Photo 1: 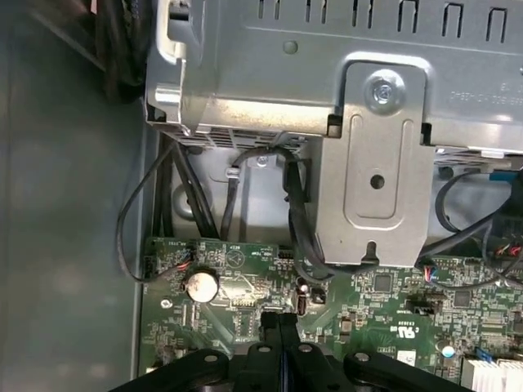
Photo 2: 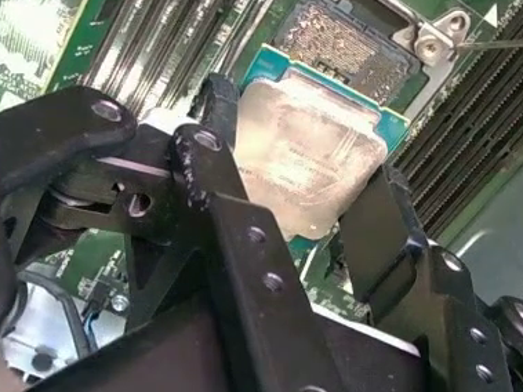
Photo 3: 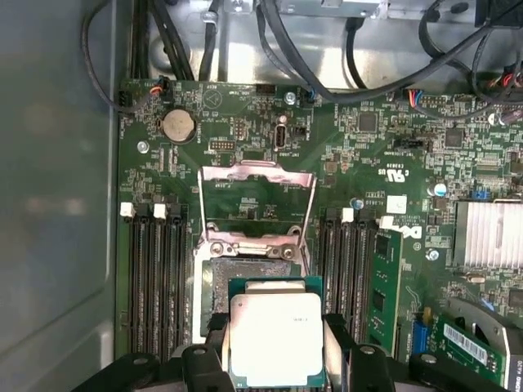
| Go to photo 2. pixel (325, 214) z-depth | 15.5 cm |
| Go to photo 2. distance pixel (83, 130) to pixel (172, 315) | 3.9 cm |
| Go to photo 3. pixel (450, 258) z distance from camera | 21.6 cm |
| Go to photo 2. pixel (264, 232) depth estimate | 8.8 cm |
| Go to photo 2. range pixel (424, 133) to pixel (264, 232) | 14.4 cm |
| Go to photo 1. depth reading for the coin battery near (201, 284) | 21.1 cm |
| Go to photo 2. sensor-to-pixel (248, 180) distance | 14.8 cm |
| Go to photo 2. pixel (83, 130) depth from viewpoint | 9.5 cm |
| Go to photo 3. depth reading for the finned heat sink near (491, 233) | 20.7 cm |
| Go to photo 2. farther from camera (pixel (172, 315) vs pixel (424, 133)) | Pixel (424, 133) |
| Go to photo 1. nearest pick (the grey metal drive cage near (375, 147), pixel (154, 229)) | The grey metal drive cage near (375, 147) |
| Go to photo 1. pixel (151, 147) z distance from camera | 20.7 cm |
